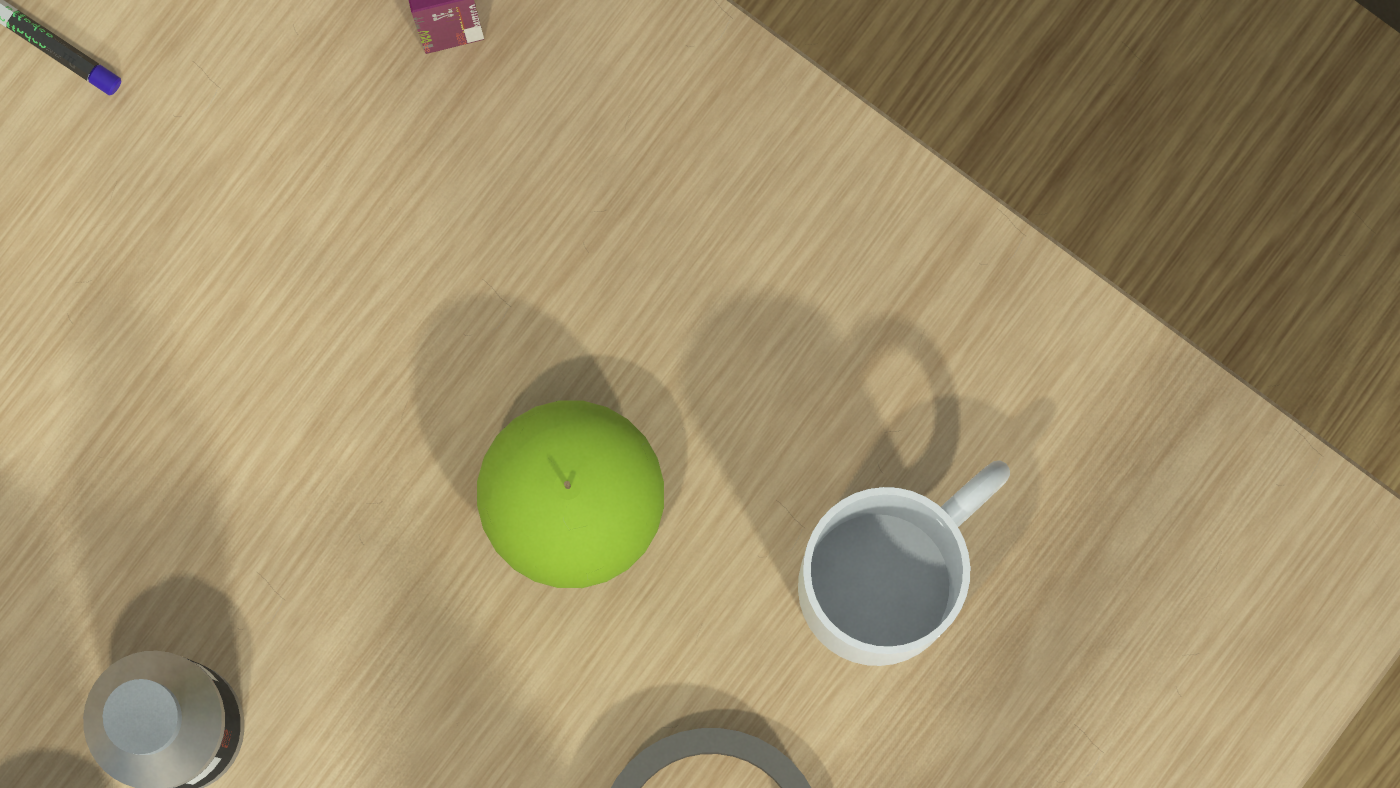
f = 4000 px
From the viewpoint of this shot, is the bottle at x=163, y=722 under 94 centimeters away? Answer yes or no.
no
The mug at x=890, y=569 — depth? A rough figure will do.
172 centimeters
I'd like to know the distance between the bottle at x=163, y=722 and the spot at pixel x=1057, y=560. A rough figure will do.
39 centimeters
Distance of the spot at pixel x=1057, y=560 from the lens? A rough figure will do.
172 centimeters
What's the distance to the spot at pixel x=1126, y=491 from the camera position? A rough figure will do.
172 centimeters
Estimate depth: the spot at pixel x=931, y=610. A rough figure will do.
171 centimeters
Please give distance of the spot at pixel x=569, y=566 from the mug at x=890, y=569. A rough figure will do.
15 centimeters
